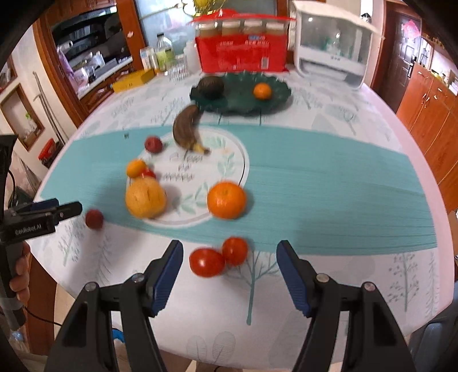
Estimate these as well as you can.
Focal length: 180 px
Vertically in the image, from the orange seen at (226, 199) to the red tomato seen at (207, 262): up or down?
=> Down
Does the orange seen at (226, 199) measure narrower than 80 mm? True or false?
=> True
